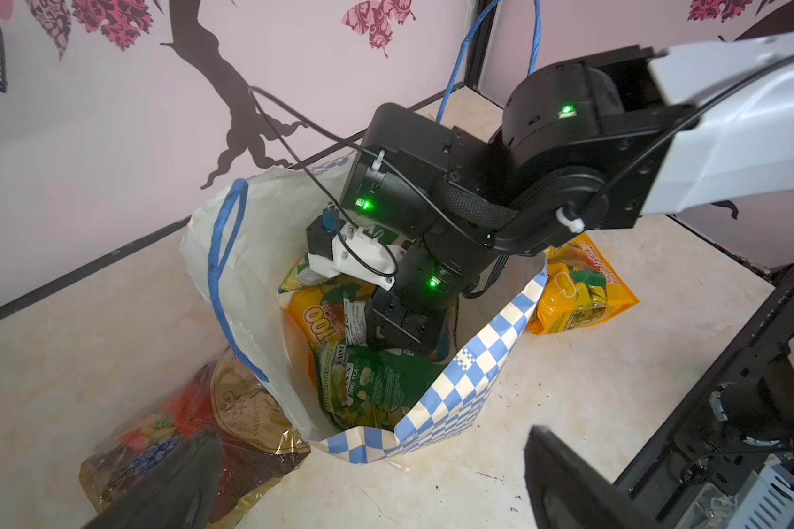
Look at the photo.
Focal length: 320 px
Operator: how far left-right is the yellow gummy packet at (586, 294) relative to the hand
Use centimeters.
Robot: 30.0 cm right
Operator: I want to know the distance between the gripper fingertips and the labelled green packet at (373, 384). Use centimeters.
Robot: 26.4 cm
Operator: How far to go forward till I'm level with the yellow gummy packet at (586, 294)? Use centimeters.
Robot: 30.6 cm
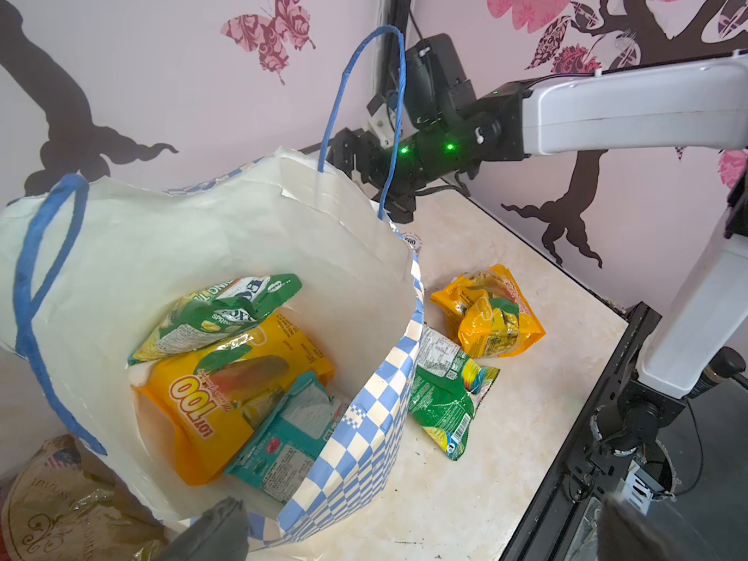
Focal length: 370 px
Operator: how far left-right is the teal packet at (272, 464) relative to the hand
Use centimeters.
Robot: 15.9 cm left
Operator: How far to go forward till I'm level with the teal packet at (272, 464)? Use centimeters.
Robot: 22.7 cm
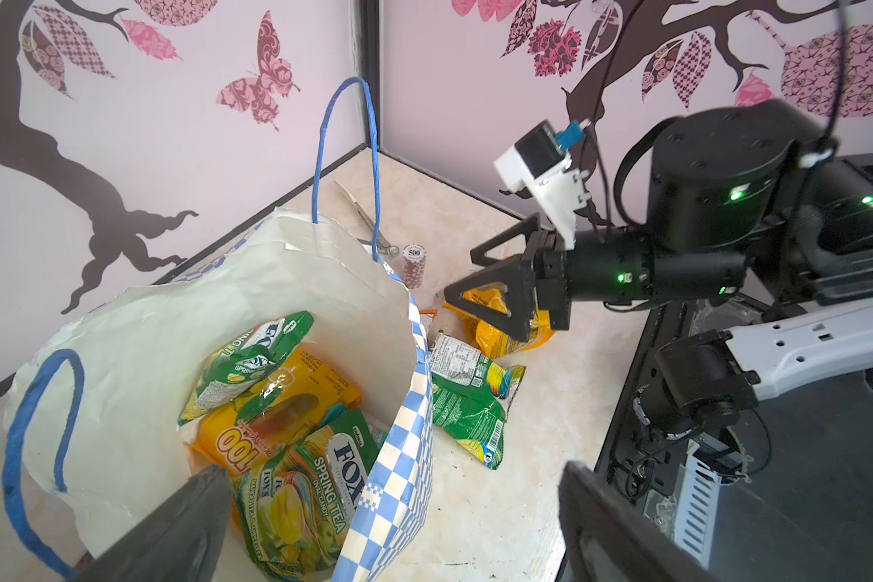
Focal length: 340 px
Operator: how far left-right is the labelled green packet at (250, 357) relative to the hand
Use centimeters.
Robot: 14.2 cm left
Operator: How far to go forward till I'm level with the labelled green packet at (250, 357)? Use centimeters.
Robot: 22.3 cm
